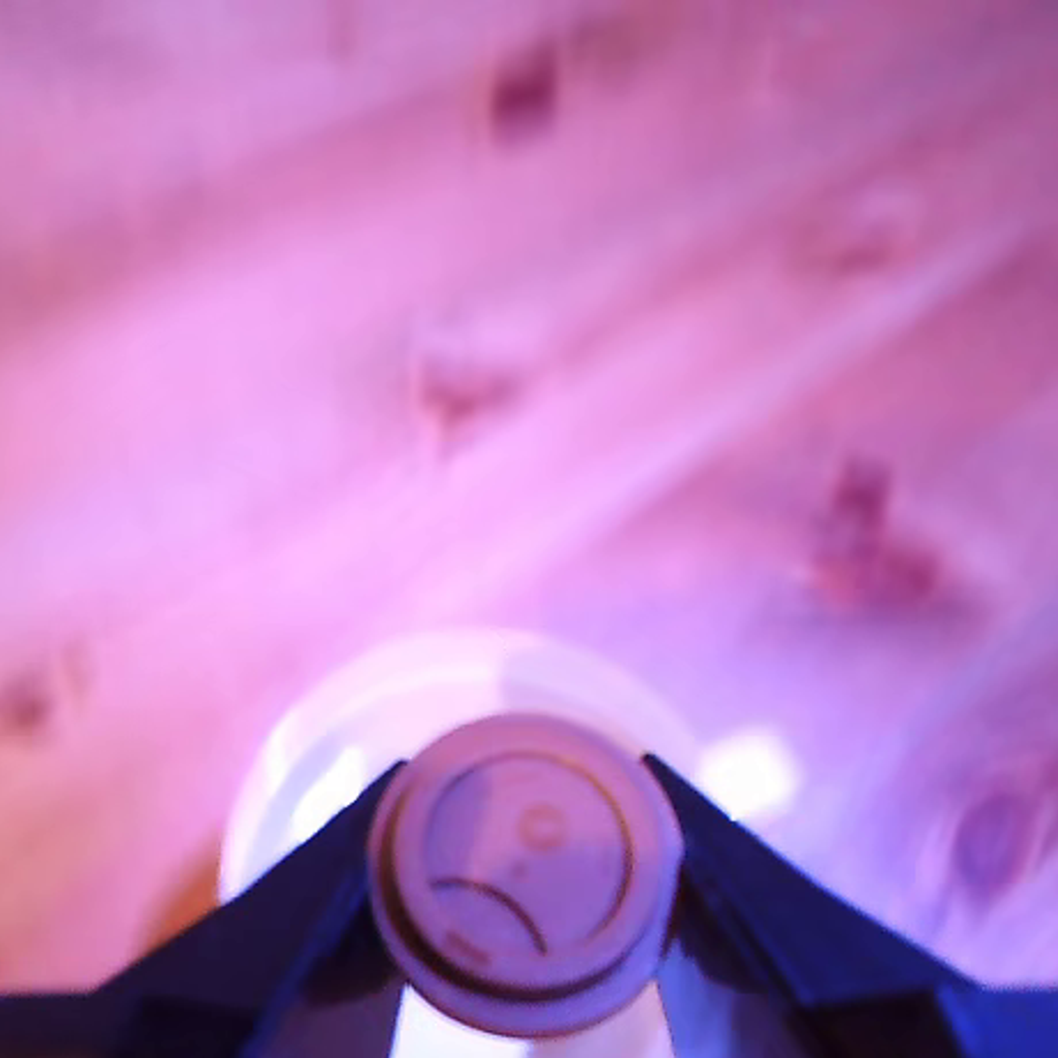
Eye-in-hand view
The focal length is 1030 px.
Planning a pinch grasp on the brown capsule located at (525, 870): how wide is it?
A) 30 mm B) 16 mm C) 5 mm D) 9 mm
Answer: A
What's the camera depth reading for the brown capsule located at (525, 870)?
A) 179 mm B) 95 mm C) 335 mm
Answer: B
